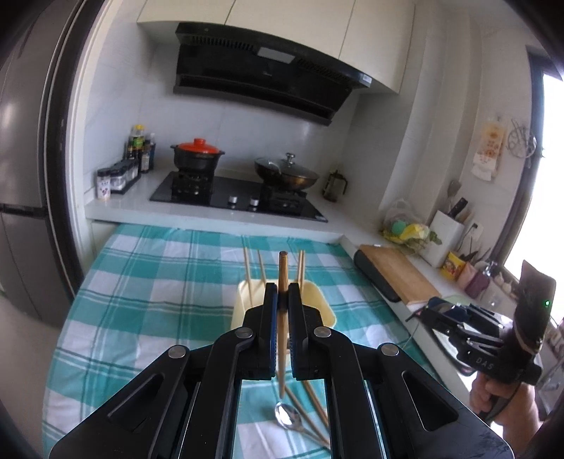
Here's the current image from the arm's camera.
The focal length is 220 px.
The straight-line distance between the steel spoon @ (287, 415) and the point at (166, 131) is 127.9 centimeters.
The camera is separated from the steel spoon @ (287, 415) by 26.3 centimeters.
The point at (344, 294) and the teal-and-white checked tablecloth @ (148, 275) sit about 55.4 centimeters from each other.
The point at (336, 191) and the point at (341, 147) are 29.8 centimeters apart.
